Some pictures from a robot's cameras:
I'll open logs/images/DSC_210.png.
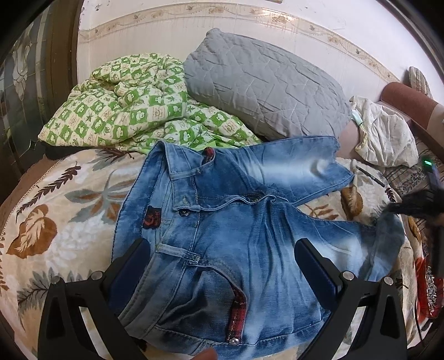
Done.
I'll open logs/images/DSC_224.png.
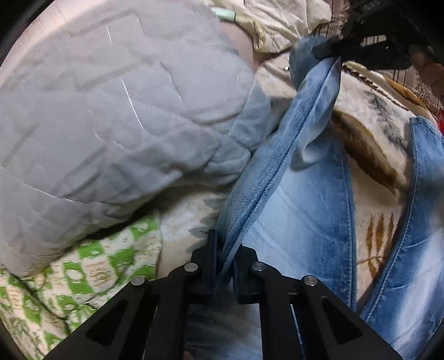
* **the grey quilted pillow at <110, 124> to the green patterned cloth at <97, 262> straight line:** 15 cm
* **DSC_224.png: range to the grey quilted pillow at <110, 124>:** 11 cm
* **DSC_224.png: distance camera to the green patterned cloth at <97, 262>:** 14 cm
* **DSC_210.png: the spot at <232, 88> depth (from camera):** 41 cm
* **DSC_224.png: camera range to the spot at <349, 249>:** 12 cm
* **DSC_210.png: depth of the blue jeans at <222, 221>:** 23 cm
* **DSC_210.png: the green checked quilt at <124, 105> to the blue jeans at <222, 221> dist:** 41 cm
